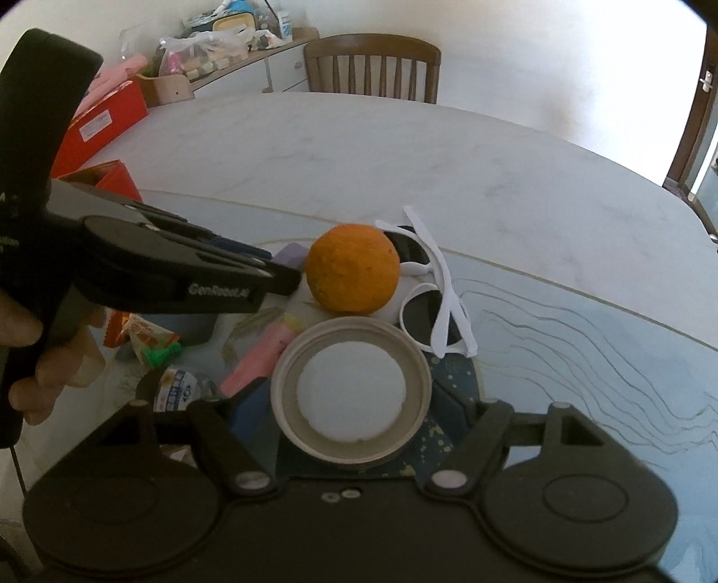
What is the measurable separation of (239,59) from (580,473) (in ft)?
3.24

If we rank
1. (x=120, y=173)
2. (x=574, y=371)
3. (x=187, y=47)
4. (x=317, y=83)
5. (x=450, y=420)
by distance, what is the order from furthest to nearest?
1. (x=317, y=83)
2. (x=187, y=47)
3. (x=120, y=173)
4. (x=574, y=371)
5. (x=450, y=420)

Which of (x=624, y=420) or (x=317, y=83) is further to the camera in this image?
(x=317, y=83)

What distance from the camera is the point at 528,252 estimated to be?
231 mm

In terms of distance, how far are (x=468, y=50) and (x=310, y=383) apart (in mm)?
1106

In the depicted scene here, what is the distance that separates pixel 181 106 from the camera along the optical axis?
1.830 ft

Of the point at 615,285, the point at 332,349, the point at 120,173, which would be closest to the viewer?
the point at 332,349

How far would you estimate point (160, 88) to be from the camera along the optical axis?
0.57m

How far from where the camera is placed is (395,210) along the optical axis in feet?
0.88

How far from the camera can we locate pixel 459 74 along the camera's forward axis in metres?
0.84

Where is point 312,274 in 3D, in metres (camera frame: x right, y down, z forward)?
(-0.022, -0.018, 0.188)

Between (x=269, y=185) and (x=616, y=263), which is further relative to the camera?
(x=269, y=185)

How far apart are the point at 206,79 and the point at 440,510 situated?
0.88 meters

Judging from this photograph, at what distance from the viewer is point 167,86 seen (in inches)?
22.16

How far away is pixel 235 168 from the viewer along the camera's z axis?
0.34m

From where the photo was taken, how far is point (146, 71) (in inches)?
22.31

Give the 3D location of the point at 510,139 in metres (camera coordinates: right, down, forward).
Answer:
(0.199, -0.210, 0.346)

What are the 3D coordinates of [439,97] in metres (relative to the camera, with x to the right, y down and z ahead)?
(0.293, -0.701, 0.935)

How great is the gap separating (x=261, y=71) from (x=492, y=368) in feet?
3.15

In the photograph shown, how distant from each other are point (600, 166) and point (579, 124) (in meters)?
0.74

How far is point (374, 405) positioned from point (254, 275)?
7.0 centimetres

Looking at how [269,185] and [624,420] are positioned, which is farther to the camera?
[269,185]

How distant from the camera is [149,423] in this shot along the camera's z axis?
0.234 feet
